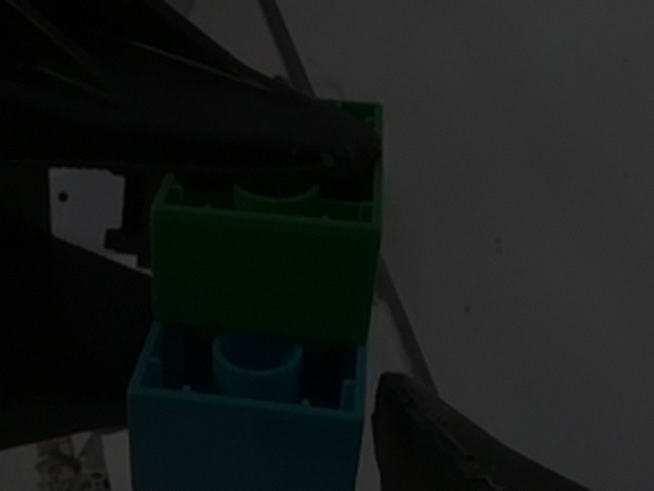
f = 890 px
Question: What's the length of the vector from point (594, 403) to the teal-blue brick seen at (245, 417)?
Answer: 13.2 inches

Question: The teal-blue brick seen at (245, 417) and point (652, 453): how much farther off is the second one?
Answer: 10.9 inches

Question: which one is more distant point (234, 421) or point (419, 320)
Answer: Point (419, 320)

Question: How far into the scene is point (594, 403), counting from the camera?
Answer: 16.6 inches

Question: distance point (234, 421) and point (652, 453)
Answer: 12.7 inches

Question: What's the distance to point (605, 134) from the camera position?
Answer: 17.0 inches

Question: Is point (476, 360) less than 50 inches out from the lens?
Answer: Yes

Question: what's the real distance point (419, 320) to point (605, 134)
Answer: 6.2 inches

